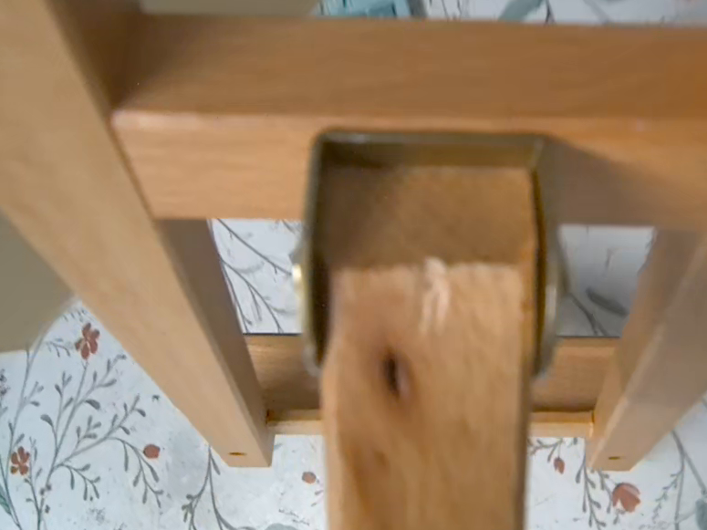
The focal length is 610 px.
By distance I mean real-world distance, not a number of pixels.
Pixel column 128, row 119 and pixel column 46, row 514 sit about 15.8 inches from each other.
Comparing how far pixel column 109, row 488 and pixel column 533, row 9 are from the camera, the nearer is pixel column 533, row 9.
Checking pixel column 78, row 68 against pixel column 46, row 514, the one with less depth is pixel column 78, row 68.
